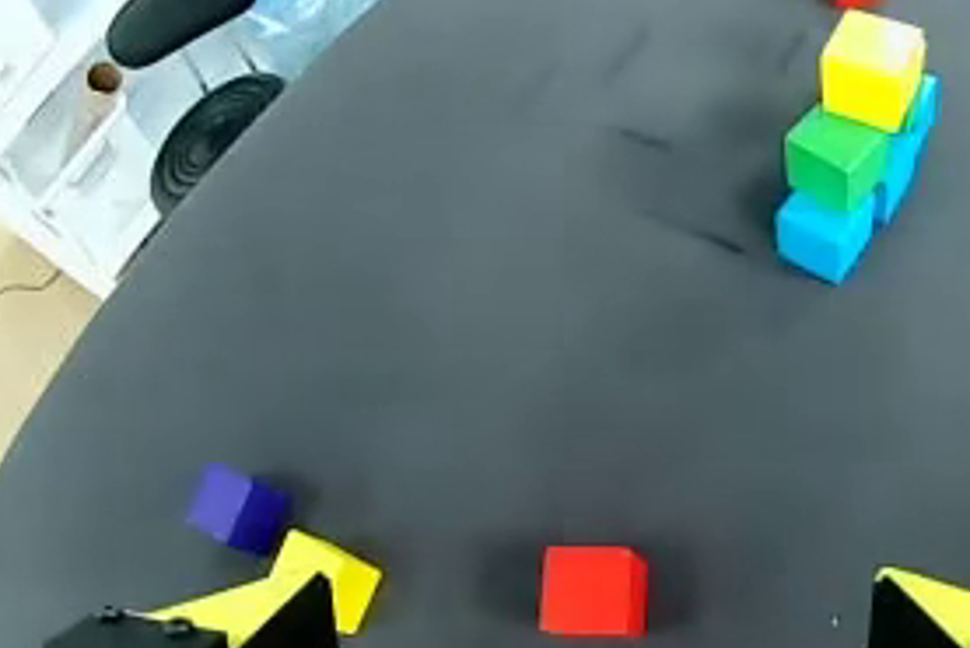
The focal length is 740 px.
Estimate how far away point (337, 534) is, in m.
0.29
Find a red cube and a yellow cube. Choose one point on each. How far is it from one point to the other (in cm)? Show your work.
Red cube: at (590, 583), depth ≈ 23.4 cm
Yellow cube: at (870, 57), depth ≈ 23.8 cm
Gap in the image plane ≈ 20.6 cm
Depth gap = 23.8 - 23.4 = 0.4 cm
Total distance = sqrt(gap in the image plane^2 + depth gap^2) = sqrt(20.6^2 + 0.4^2) = 20.6 cm
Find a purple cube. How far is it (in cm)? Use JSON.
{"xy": [232, 506], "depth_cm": 27.9}
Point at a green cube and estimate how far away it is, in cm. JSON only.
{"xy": [831, 155], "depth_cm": 25.7}
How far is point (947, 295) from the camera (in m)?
0.28
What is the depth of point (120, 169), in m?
1.29
